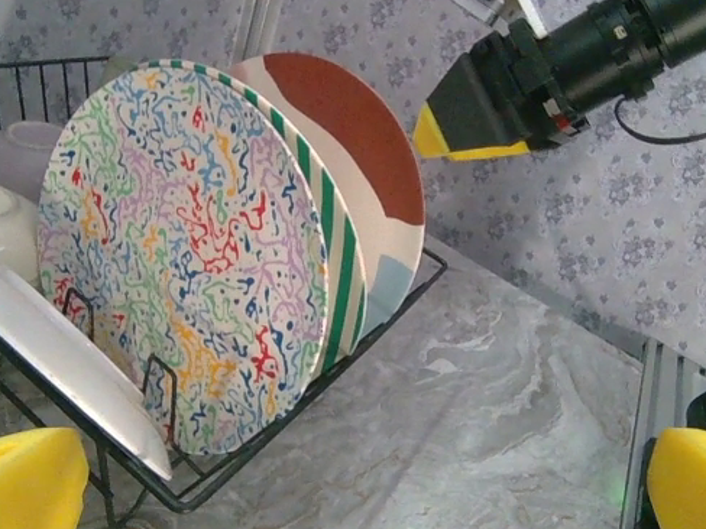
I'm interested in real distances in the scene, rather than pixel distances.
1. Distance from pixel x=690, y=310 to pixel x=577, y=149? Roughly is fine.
10 inches
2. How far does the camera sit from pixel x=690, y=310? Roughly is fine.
29 inches
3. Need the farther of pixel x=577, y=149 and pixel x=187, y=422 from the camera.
pixel x=577, y=149
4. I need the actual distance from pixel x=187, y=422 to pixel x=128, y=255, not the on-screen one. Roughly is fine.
5 inches
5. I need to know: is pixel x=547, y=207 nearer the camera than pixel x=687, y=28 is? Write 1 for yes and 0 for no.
0
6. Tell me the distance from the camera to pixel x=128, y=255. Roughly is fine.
16 inches
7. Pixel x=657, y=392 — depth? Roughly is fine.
27 inches
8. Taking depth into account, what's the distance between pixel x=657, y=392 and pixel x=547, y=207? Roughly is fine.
11 inches
